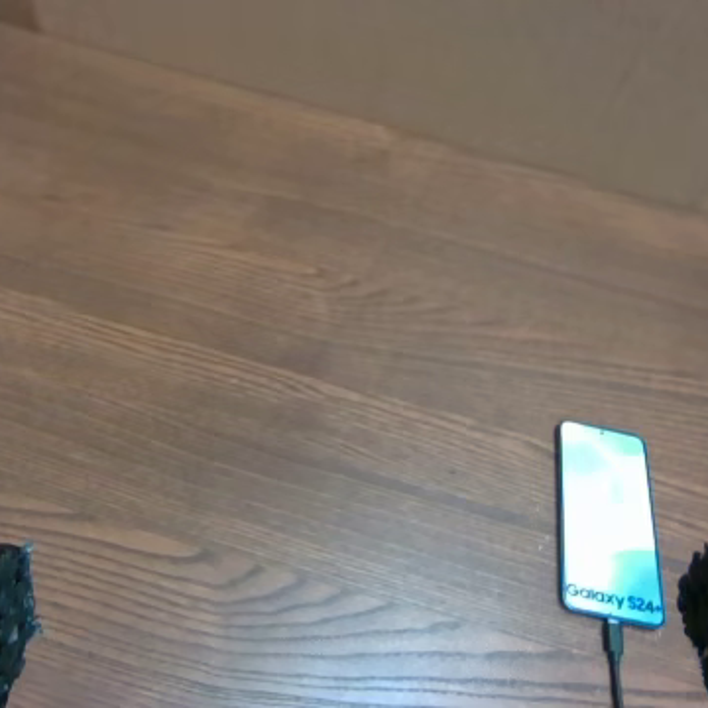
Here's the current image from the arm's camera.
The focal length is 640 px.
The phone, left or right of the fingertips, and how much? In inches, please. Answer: Right 7.9 inches
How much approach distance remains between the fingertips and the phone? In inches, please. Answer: About 11.7 inches
